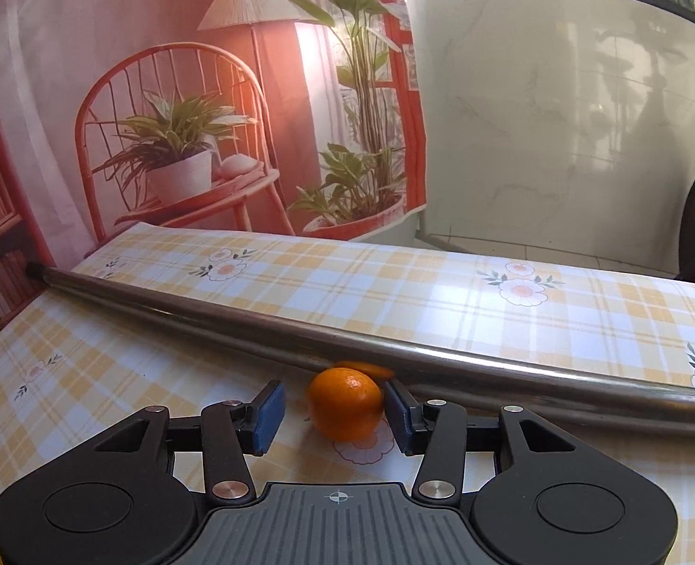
- Work out how far the long polished steel rod seen at (304, 338) is from the camera's viewpoint. Tell me briefly.
- Roughly 194mm from the viewpoint.
- So how far away from us is point (52, 255) in this picture? Tell me briefly.
- Looks like 505mm.
- Can you tell if the table seen at (445, 305) is closer to the camera than the round orange mandarin seen at (346, 411)? Return a boolean.
- false
- depth check: point (573, 409) vs point (344, 163), which is farther
Answer in a sentence.
- Point (344, 163), it's more distant.
- From where this photo was taken, how far away is point (562, 136)? Tell me briefly.
- Close to 926mm.
